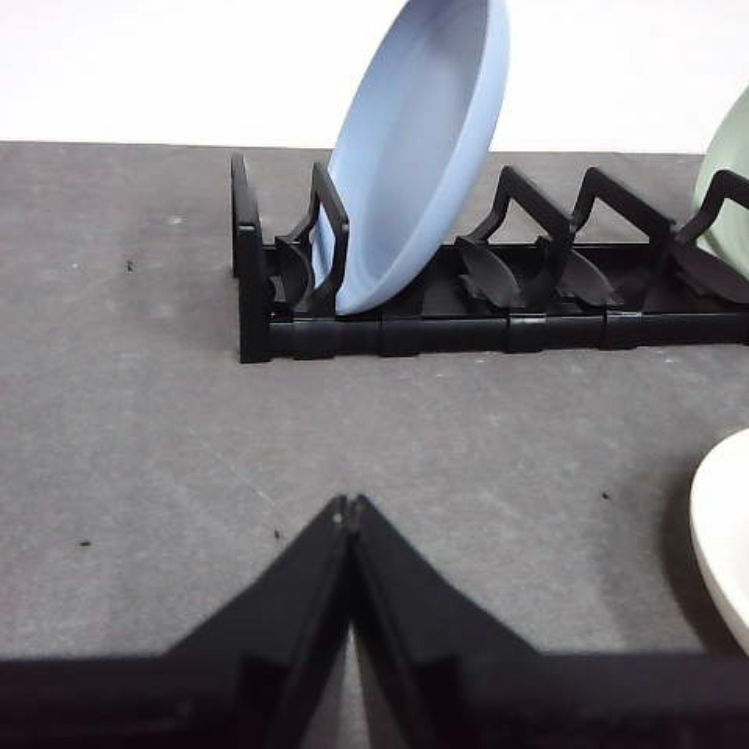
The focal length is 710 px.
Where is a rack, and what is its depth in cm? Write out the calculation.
Position in the image: (553, 292)
Edge pixels: (531, 181), (535, 351)
Span in the image = √((535 - 531)² + (351 - 181)²) = 170 px
Physical span ≈ 10.5 cm
Depth = focal length × physical span / span in the image = 710 × 10.5 / 170 = 43.9 cm
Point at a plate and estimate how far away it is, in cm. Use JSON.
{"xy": [408, 156], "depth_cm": 42.0}
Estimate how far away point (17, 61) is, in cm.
62.4
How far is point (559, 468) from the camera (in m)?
0.328
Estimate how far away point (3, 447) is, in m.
0.309
